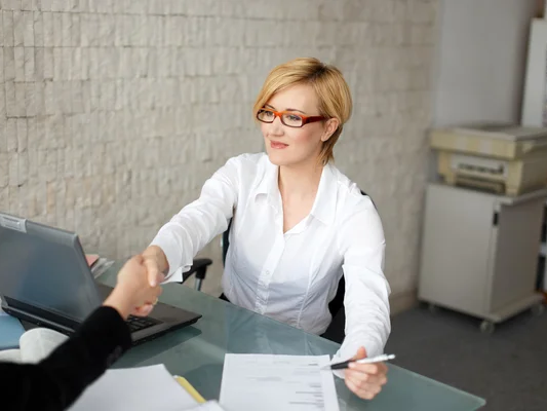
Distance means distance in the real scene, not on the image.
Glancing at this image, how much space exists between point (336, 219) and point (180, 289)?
0.49 meters

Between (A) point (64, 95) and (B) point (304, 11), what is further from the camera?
(B) point (304, 11)

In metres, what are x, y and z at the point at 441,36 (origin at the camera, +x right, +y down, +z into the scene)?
(0.91, -0.91, 4.00)

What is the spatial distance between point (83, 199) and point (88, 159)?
0.48 feet

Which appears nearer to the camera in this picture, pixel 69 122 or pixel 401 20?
pixel 69 122

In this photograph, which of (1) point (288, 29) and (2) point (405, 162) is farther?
(2) point (405, 162)

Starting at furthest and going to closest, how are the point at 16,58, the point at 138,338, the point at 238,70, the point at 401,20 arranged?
1. the point at 401,20
2. the point at 238,70
3. the point at 16,58
4. the point at 138,338

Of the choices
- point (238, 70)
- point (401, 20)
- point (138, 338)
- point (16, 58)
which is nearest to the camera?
point (138, 338)

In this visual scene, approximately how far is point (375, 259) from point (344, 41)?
1832 millimetres

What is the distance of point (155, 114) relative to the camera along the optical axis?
9.38 ft

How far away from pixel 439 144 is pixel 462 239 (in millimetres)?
528

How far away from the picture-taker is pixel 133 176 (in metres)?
2.85

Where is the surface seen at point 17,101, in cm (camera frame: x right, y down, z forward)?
(-84, -34, 245)

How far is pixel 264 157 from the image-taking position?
2272 mm

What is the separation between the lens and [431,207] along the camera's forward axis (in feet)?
13.4

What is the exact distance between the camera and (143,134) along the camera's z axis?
2839 millimetres

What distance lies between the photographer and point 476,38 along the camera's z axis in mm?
4184

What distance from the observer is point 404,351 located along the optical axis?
12.0 feet

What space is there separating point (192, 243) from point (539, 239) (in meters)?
2.83

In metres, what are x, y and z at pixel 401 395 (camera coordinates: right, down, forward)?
(0.26, 0.39, 1.52)

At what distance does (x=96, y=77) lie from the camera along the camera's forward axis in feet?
8.67

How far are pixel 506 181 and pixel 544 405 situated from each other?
118 centimetres

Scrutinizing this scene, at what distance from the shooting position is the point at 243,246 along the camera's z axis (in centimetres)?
219
